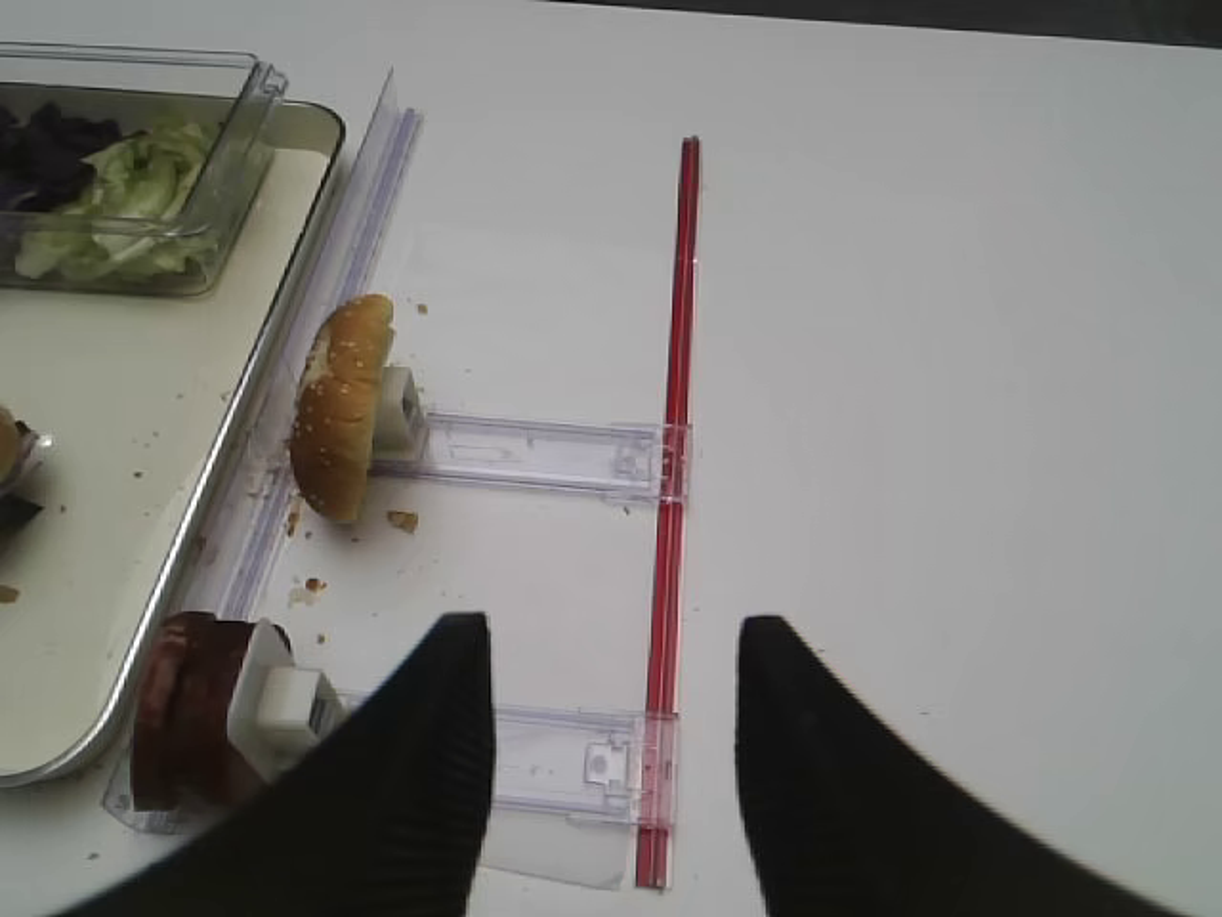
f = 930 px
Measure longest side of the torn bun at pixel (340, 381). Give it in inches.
3.2 in
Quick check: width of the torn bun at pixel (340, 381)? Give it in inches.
1.1 in
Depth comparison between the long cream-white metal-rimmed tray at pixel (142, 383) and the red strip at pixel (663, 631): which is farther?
the long cream-white metal-rimmed tray
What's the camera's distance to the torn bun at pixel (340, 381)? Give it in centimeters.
33.4 cm
